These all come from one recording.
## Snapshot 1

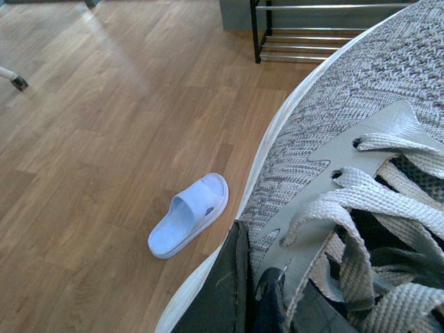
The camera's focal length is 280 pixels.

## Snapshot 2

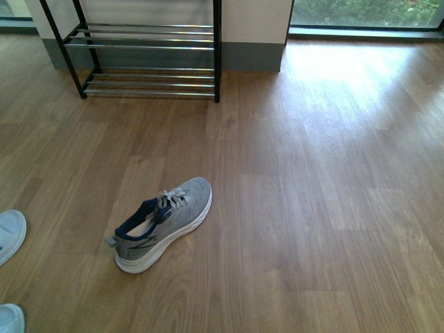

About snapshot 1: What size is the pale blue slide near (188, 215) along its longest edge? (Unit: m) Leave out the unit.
0.226
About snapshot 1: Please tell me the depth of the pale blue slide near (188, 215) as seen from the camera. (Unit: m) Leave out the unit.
0.621
